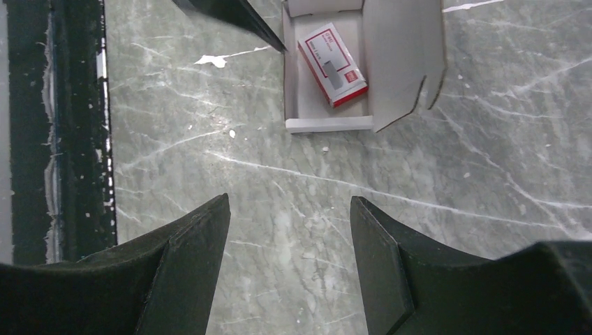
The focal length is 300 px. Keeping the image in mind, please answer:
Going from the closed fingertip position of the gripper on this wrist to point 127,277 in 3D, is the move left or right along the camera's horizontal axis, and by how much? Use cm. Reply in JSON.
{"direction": "left", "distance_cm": 3.1}

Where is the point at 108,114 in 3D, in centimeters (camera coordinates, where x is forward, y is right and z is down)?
(32.7, -21.0, -5.6)

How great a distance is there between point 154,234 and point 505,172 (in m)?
0.289

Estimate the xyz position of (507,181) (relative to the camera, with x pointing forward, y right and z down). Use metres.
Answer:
(0.269, 0.185, 0.014)

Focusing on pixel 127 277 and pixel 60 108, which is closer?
pixel 127 277

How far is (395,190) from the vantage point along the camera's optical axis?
280mm

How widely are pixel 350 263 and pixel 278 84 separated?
0.188m

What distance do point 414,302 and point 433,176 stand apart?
0.760 ft

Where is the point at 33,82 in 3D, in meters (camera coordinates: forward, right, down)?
(0.339, -0.303, -0.095)

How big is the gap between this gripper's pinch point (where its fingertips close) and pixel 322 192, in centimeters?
14.2

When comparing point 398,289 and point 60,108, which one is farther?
point 60,108

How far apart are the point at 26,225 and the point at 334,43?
0.370 metres

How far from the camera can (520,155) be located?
10.65 inches

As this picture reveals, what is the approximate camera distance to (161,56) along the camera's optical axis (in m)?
0.328

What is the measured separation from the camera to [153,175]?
1.022ft

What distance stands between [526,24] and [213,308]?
401 millimetres

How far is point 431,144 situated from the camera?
281mm

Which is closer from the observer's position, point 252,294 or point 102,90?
point 252,294

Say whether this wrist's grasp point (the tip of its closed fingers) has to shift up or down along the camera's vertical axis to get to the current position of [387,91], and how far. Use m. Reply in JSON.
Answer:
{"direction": "up", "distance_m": 0.079}

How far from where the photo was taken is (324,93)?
0.291 m

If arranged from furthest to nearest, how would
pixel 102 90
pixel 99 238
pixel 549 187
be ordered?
pixel 102 90
pixel 99 238
pixel 549 187

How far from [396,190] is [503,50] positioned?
0.550 feet

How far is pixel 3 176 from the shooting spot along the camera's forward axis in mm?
329

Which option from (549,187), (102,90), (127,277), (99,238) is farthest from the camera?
(102,90)

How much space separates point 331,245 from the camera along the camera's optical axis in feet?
0.922

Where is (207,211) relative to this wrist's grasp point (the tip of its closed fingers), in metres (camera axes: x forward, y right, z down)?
(-0.027, -0.032, -0.001)

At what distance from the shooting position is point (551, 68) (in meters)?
0.276
